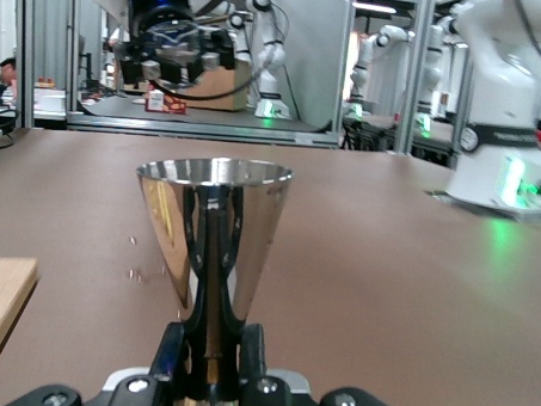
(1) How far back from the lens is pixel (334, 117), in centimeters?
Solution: 213.9
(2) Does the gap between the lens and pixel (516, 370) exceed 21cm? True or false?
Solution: true
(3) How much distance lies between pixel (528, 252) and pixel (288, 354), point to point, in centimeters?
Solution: 43.7
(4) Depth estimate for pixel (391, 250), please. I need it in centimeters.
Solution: 57.0
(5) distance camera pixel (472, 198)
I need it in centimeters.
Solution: 83.8
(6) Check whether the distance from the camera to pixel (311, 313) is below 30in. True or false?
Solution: true
